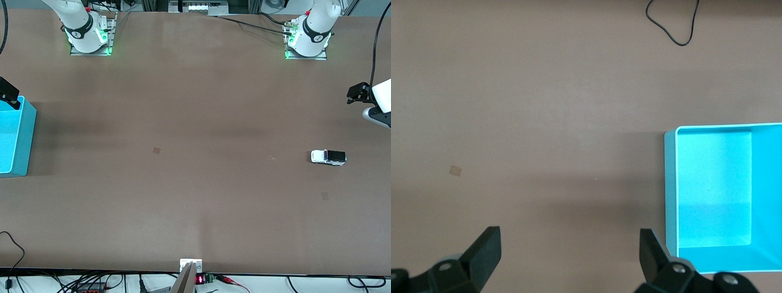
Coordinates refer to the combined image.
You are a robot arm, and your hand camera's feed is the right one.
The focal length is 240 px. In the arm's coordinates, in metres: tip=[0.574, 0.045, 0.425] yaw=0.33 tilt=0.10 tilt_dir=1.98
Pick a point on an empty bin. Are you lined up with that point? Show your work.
Empty bin: at (670, 183)
Spot straight below the gripper: (583, 168)
Error right in the image: about 0.202 m
Error up in the image: about -0.034 m
Image right, in the arm's axes = (cos(yaw), sin(yaw)) = (cos(0.33), sin(0.33)) = (0.946, 0.324)
Image up, in the arm's axes = (-sin(yaw), cos(yaw)) = (-0.324, 0.946)
Move = error right * image right + error up * image up = 0.202 * (0.946, 0.324) + (-0.034) * (-0.324, 0.946) = (0.202, 0.033) m
New position = tip + move = (0.574, 0.045) + (0.202, 0.033) = (0.776, 0.078) m
Distance to move = sqrt(0.202^2 + 0.033^2) = 0.205 m
Lined up (within 0.02 m)? 0.205 >= 0.02, so no
